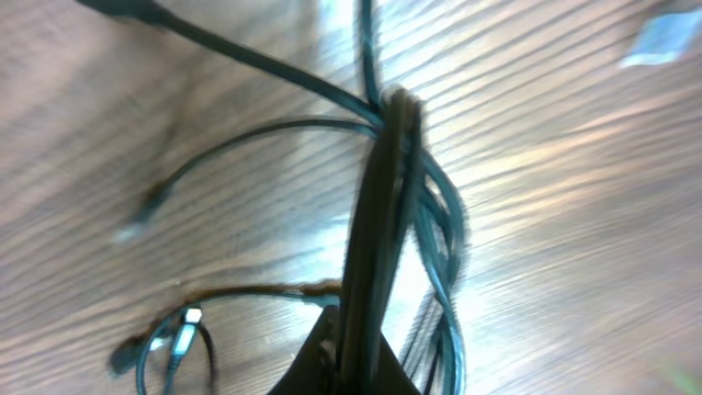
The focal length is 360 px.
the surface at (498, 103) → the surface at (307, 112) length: 9.7cm
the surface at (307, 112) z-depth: 16.8cm
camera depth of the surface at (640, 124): 20.0cm
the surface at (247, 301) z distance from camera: 20.5cm
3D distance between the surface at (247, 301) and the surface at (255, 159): 8.5cm
